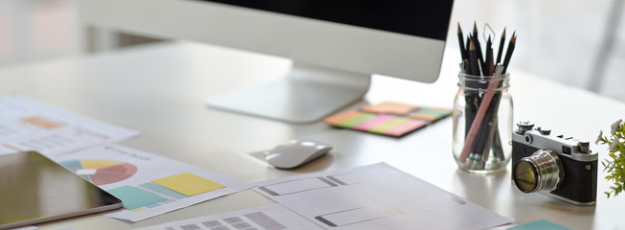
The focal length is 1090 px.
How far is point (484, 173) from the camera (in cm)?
137.8
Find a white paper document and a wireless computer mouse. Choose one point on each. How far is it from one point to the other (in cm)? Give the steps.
White paper document: pixel (146, 179), depth ~ 136.0 cm
Wireless computer mouse: pixel (296, 153), depth ~ 141.4 cm
Gap in the image plane ~ 18.8 cm
Depth gap = 141.4 - 136.0 = 5.4 cm
Straight-line distance = sqrt(gap in the image plane**2 + depth gap**2) = sqrt(18.8**2 + 5.4**2) = 19.6 cm
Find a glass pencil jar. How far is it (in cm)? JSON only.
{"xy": [482, 123], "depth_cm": 136.0}
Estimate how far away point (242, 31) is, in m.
1.67
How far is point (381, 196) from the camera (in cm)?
129.4
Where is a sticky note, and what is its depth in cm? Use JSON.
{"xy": [189, 184], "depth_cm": 134.5}
